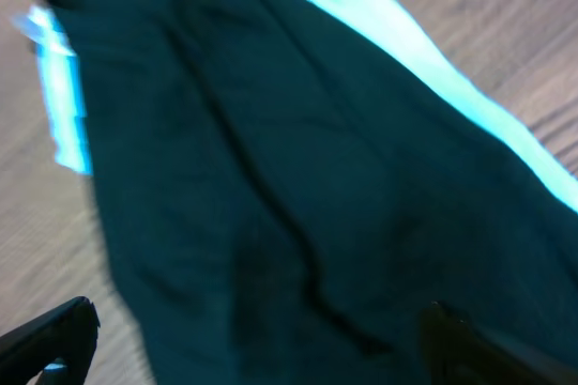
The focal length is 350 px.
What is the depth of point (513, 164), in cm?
17.5
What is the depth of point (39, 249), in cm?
25.1
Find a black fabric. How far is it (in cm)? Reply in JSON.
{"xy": [316, 206], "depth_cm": 18.6}
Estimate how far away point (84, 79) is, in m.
0.231
